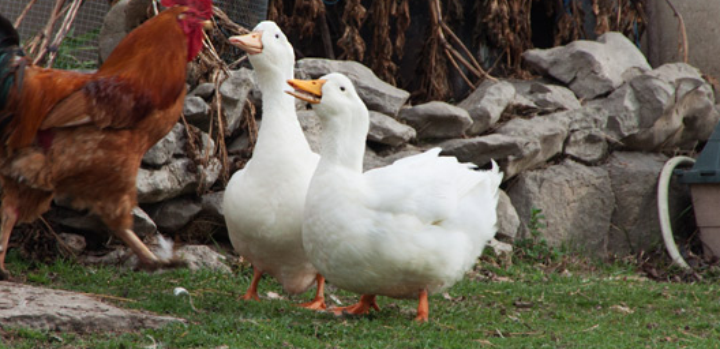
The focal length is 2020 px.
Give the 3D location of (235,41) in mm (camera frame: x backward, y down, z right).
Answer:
(-10962, -724, -679)

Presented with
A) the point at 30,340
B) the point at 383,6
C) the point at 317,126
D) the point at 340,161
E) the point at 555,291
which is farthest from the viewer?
the point at 383,6

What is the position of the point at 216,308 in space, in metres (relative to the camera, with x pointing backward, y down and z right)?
(-10.28, 0.69, -0.73)

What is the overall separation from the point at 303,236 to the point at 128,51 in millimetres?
1622

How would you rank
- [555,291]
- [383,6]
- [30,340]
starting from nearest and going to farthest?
[30,340]
[555,291]
[383,6]

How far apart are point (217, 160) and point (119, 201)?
336 centimetres

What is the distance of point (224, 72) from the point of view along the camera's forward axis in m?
14.4

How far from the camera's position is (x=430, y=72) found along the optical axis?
58.3 ft

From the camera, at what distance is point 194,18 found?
36.7 ft

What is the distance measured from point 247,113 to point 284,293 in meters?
2.74

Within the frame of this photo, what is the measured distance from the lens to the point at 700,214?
15.5m

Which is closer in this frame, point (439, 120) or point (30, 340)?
point (30, 340)

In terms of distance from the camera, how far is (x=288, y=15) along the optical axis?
1871 cm

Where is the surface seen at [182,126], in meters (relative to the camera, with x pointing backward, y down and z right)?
(-14.12, -0.34, -1.25)

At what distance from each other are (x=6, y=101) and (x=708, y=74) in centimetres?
996

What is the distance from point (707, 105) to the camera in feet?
56.9

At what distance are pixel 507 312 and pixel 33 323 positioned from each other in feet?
10.1

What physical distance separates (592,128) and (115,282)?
20.3ft

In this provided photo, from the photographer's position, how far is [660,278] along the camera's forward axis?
1484 centimetres

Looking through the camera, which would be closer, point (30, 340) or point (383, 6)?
point (30, 340)

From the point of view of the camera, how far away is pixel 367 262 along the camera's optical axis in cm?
962

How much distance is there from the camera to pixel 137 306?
33.4 ft

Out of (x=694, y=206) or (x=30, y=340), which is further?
(x=694, y=206)
